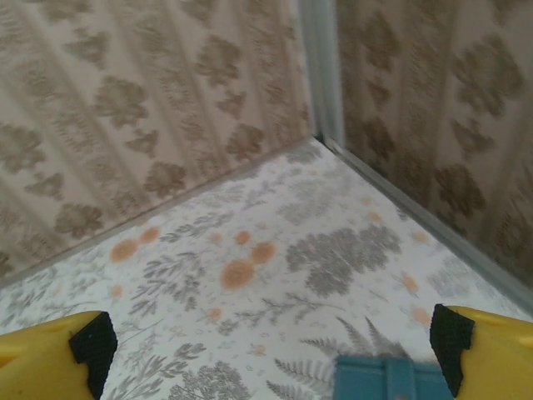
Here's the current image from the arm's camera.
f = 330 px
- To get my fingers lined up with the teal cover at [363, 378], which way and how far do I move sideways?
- The left/right displacement of the teal cover at [363, 378] relative to the tool tip is 79 mm right.
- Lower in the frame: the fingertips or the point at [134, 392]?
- The point at [134, 392] is lower in the frame.
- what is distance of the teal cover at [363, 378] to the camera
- Relative to the camera, the teal cover at [363, 378] sits at a depth of 269 mm.
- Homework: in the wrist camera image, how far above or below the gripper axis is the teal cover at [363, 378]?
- To bring the jaws onto the teal cover at [363, 378] vertically in the wrist view, the gripper should travel 177 mm down.
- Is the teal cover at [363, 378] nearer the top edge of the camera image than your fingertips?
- No.
